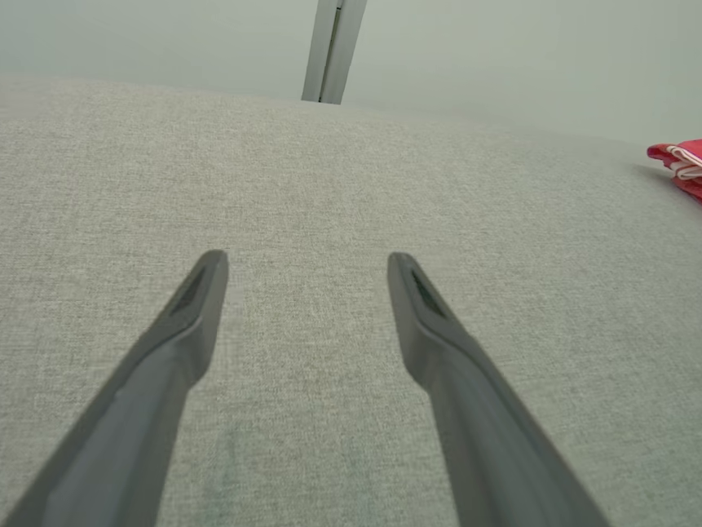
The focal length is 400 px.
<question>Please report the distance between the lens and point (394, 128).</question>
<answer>39.0 cm</answer>
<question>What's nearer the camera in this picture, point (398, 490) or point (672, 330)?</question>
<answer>point (398, 490)</answer>
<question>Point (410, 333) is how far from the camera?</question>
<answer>8.6 cm</answer>
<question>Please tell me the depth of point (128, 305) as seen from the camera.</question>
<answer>17.0 cm</answer>
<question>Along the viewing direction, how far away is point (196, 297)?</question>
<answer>8.4 cm</answer>
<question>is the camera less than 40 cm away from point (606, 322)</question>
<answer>yes</answer>
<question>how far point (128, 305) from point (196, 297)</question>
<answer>11.0 cm</answer>
